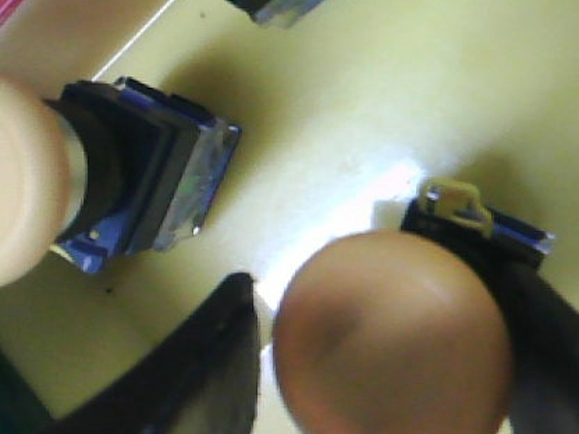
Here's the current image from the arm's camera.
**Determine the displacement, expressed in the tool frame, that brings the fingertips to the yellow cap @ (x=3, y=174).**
0.066 metres to the left, then 0.023 metres up, then 0.009 metres forward

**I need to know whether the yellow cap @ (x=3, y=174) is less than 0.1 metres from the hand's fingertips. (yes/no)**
Yes

